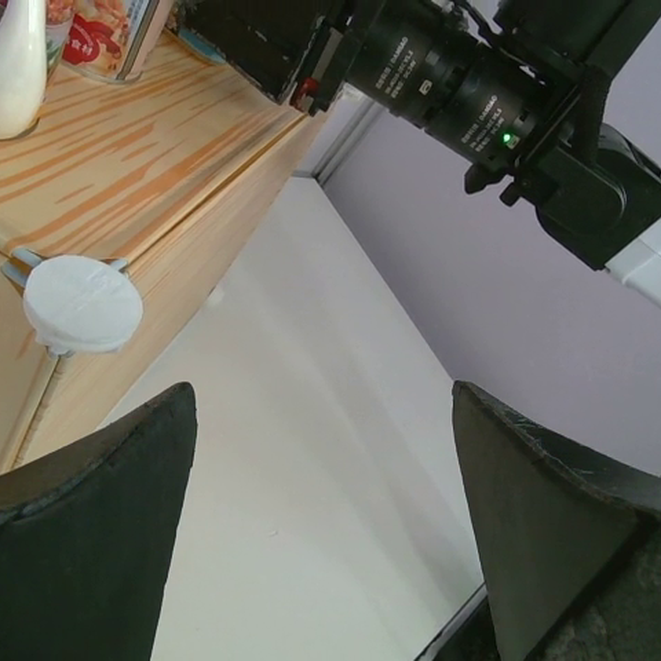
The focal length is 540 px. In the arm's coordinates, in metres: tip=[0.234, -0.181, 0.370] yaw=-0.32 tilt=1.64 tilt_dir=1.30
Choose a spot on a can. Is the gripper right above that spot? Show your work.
Can: pixel (113, 33)
Where the gripper would land: below the image
Error right in the image ≈ -0.107 m
Error up in the image ≈ 0.196 m
Image right, in the arm's axes = (cos(yaw), sin(yaw)) = (cos(-0.32), sin(-0.32)) = (0.949, -0.315)
Image up, in the arm's axes = (-sin(yaw), cos(yaw)) = (0.315, 0.949)
Move = error right × image right + error up × image up = -0.107 × (0.949, -0.315) + 0.196 × (0.315, 0.949) = (-0.040, 0.220) m
New position = tip + move = (0.234, -0.181) + (-0.040, 0.220) = (0.194, 0.039) m
Length of the move = √((-0.040)² + 0.220²) = 0.224 m
Lined up (within 0.02 m)? 0.224 ≥ 0.02, so no
